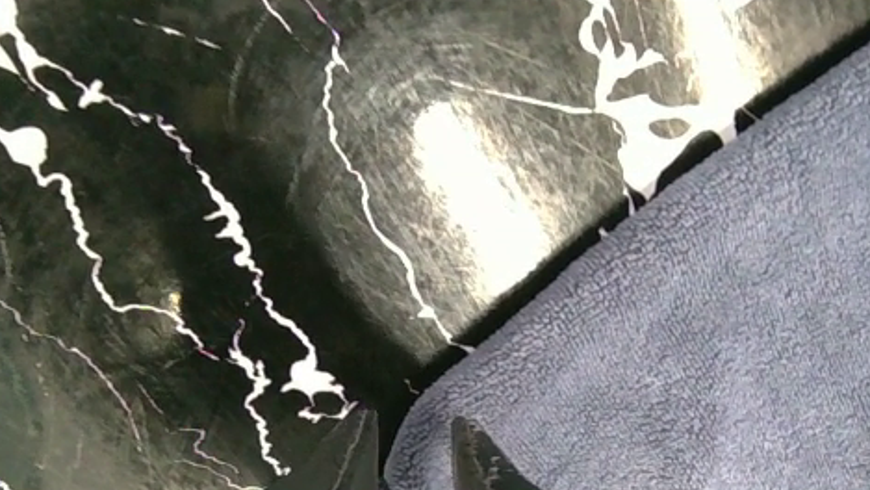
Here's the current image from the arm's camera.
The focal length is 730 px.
Estimate the distance from the fingertips to the grey towel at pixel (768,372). Answer in inches. -> 3.6 inches
